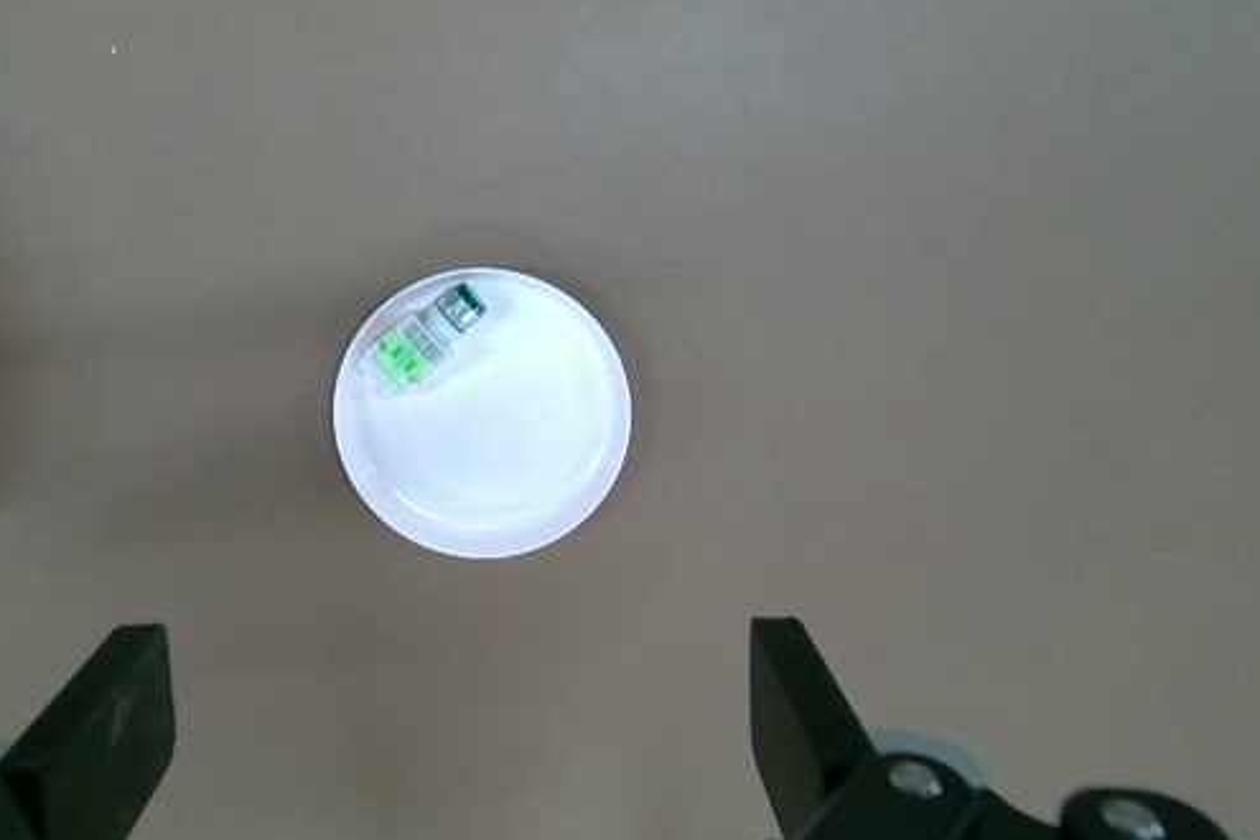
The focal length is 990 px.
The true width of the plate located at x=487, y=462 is 18.4 cm.
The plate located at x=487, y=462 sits 62.9 cm from the camera.
